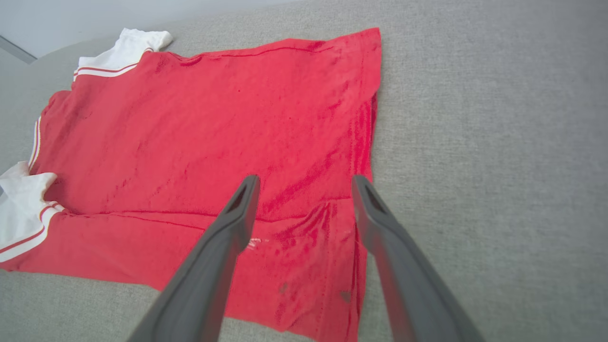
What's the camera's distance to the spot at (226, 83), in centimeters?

24.9

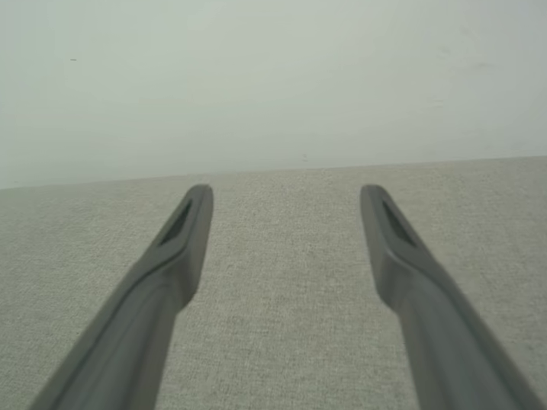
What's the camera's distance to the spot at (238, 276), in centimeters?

29.9

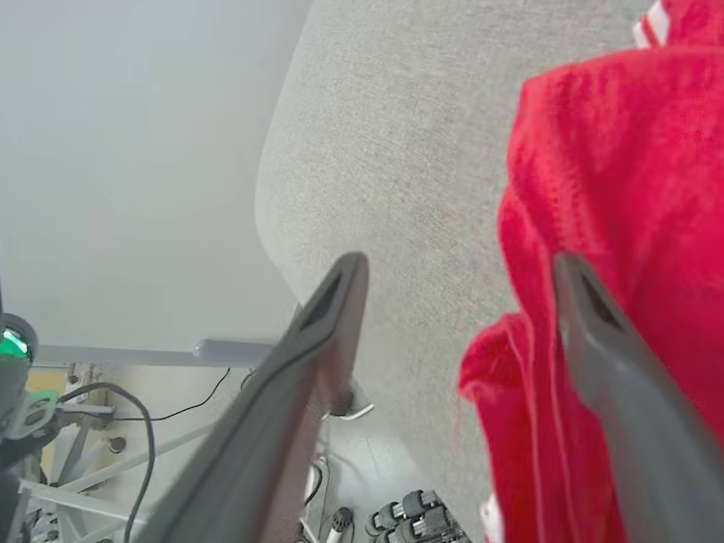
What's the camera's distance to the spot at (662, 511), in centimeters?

5.6

